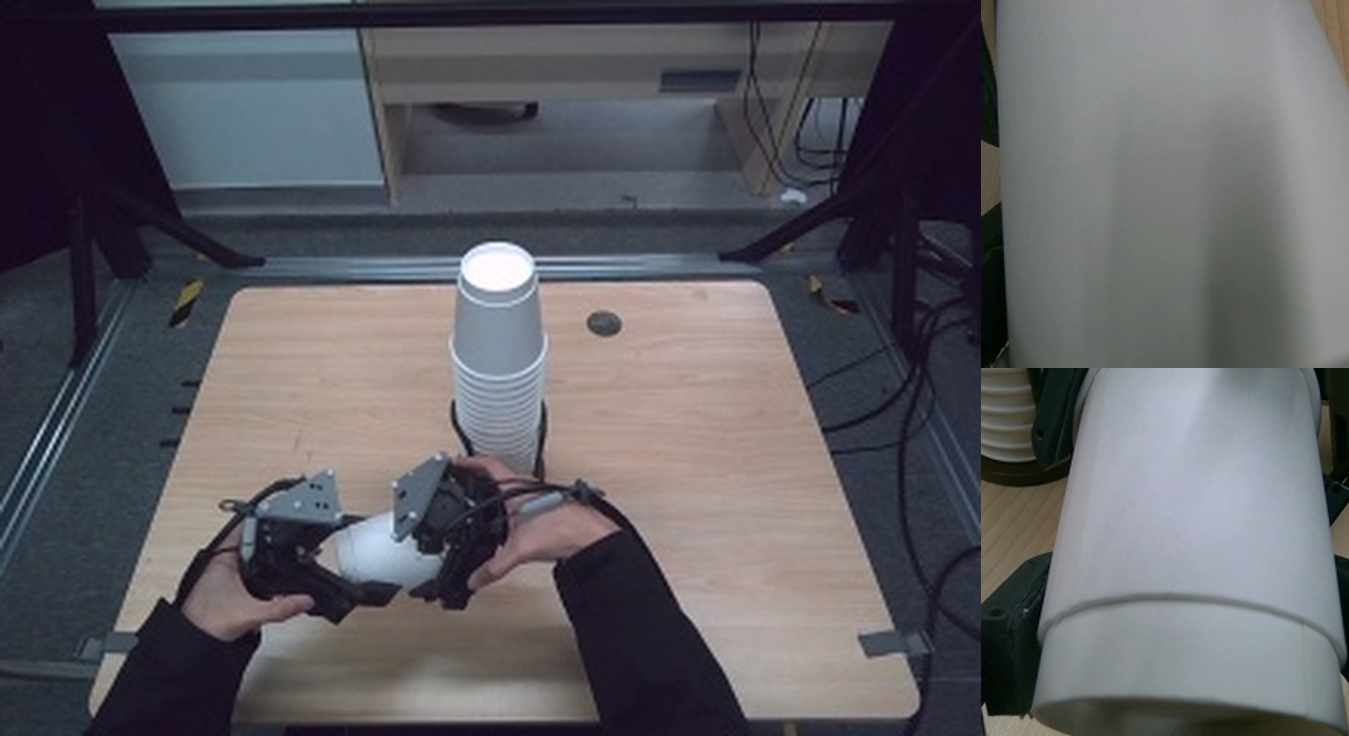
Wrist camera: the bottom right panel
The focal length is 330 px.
Give an estimate of the distance between the cup at pixel (1193, 521) and the point at (1241, 615). [cm] A rough figure will do.
Approximately 2 cm.
Check: the cup at pixel (1193, 521) nearer than 3 cm to camera?
No.
i need the depth for the point at (1328, 649)
[cm] A rough figure will do.
Approximately 6 cm.
Tell me the distance from the viewpoint to the point at (1259, 440). [cm] A rough figure will do.
Approximately 7 cm.
what depth is the point at (1241, 448) at
[cm] A rough figure will do.
Approximately 7 cm.
What's the distance to the point at (1239, 597) from the camera position? [cm] A rough figure will do.
Approximately 6 cm.
Find the distance between the point at (1239, 597) and the point at (1311, 542). [cm] A rough figure will do.
Approximately 2 cm.
How far back from the lens is the point at (1311, 542)? [cm] A rough figure will do.
Approximately 7 cm.
